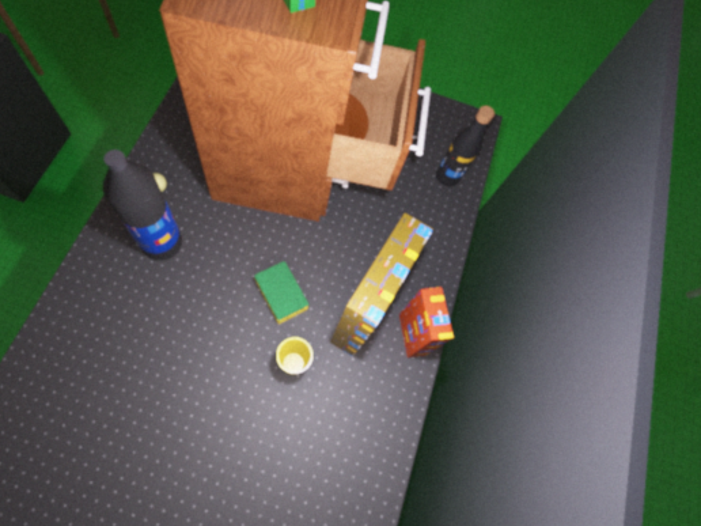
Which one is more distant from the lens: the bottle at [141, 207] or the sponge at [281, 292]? The sponge.
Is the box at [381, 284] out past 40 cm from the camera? Yep.
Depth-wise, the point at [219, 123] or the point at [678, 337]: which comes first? The point at [219, 123].
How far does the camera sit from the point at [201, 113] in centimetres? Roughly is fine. 78 cm.
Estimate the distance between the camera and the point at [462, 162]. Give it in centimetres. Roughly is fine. 106 cm.
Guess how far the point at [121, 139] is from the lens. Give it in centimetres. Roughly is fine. 195 cm.
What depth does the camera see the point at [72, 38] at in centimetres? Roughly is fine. 211 cm.
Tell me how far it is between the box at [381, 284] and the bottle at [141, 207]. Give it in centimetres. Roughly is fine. 43 cm.
